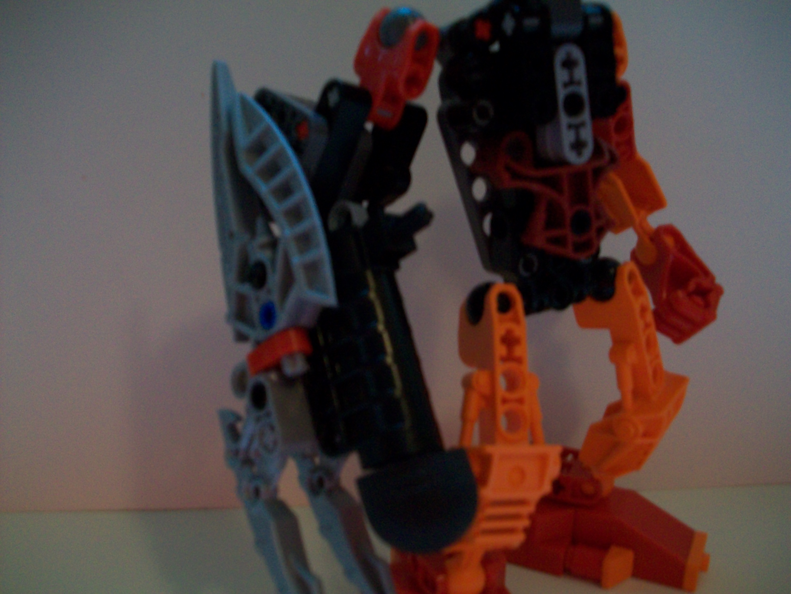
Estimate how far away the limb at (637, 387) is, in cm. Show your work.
Edges: (627, 261), (634, 470)
Real size ≈ 5.0 cm
Apparent size = √((634 - 627)² + (470 - 261)²) = 209 px
Focal length ≈ 780 px
Depth = focal length · real size / apparent size = 780 · 5.0 / 209 = 18.7 cm
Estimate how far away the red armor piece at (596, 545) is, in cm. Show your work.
Edges: (532, 517), (708, 559)
Real size ≈ 4.6 cm
Apparent size = √((708 - 532)² + (559 - 517)²) = 181 px
Depth = focal length · real size / apparent size = 780 · 4.6 / 181 = 19.8 cm
